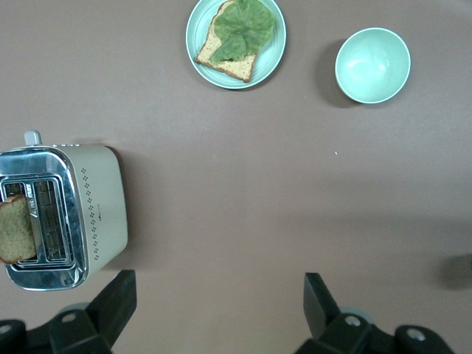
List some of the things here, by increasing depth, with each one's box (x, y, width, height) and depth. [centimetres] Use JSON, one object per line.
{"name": "bread slice", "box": [0, 195, 36, 69], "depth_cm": 46.9}
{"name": "white chrome toaster", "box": [0, 131, 128, 160], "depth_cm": 47.0}
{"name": "green lettuce leaf", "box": [210, 0, 64, 63], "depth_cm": 55.1}
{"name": "mint green bowl", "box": [335, 27, 76, 77], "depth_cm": 55.7}
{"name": "bread slice", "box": [195, 0, 62, 83], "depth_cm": 56.6}
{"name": "mint green plate", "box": [186, 0, 100, 89], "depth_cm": 57.2}

